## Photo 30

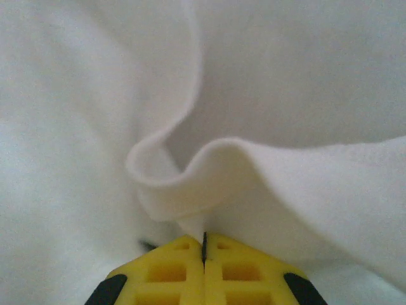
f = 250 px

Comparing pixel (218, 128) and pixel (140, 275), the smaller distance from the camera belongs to pixel (140, 275).
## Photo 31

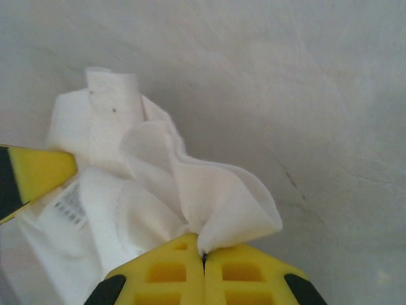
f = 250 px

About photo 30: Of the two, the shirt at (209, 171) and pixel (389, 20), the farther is the shirt at (209, 171).
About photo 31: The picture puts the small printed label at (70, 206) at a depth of 15.3 centimetres.
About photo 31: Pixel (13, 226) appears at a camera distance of 44.9 centimetres.
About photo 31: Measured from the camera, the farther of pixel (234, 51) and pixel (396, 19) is pixel (234, 51).
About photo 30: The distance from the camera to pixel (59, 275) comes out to 13.3 centimetres.
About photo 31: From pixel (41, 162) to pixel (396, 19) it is 20.0 centimetres.
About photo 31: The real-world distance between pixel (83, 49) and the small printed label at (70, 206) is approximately 17.0 centimetres.
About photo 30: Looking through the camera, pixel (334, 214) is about 8.0 centimetres away.
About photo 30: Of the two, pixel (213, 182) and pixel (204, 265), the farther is pixel (213, 182).
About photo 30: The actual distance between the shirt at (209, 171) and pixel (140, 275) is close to 4.0 centimetres.
